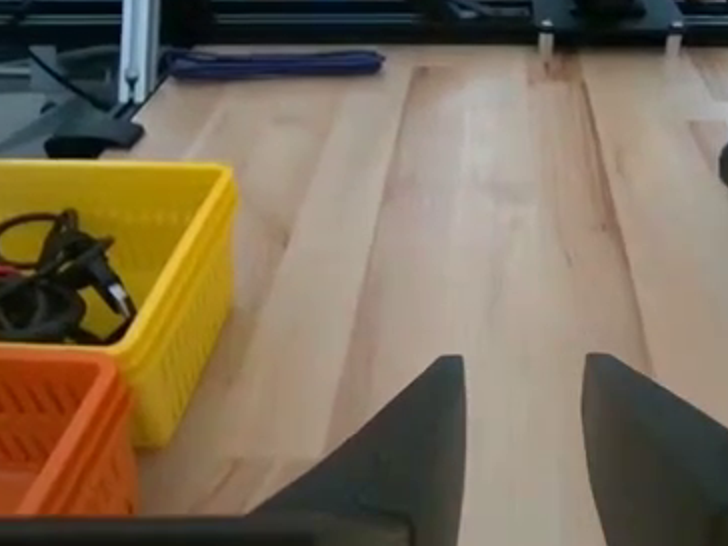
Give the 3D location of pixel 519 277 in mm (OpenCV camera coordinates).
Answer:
(81, 2, 329)

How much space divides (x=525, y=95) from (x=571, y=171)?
0.11 metres

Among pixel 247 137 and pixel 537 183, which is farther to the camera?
pixel 247 137

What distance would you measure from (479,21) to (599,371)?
0.51 m

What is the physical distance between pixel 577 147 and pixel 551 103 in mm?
65

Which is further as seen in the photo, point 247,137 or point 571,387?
point 247,137

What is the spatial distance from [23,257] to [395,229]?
17.9 centimetres

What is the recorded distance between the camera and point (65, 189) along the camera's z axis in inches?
12.50

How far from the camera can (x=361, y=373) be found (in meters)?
0.29

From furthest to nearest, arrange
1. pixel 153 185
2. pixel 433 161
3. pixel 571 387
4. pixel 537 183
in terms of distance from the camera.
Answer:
pixel 433 161 → pixel 537 183 → pixel 153 185 → pixel 571 387

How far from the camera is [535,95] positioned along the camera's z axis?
1.575ft

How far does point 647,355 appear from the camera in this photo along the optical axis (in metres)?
0.28

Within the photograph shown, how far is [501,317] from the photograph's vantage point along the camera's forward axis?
30.9cm

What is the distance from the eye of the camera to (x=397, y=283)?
336mm

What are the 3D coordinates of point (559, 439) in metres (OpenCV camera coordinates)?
(0.079, 0.067, 0.254)

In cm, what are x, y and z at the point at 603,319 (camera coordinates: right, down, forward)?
(11.5, 2.2, 29.9)

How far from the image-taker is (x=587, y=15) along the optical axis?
0.53 meters

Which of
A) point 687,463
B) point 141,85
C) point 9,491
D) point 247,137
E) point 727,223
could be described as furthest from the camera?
point 141,85

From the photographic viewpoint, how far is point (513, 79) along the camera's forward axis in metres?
0.50

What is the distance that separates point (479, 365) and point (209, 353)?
0.401 feet

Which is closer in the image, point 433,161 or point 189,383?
point 189,383

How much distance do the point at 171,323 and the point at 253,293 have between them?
97mm

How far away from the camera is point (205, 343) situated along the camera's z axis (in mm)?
298
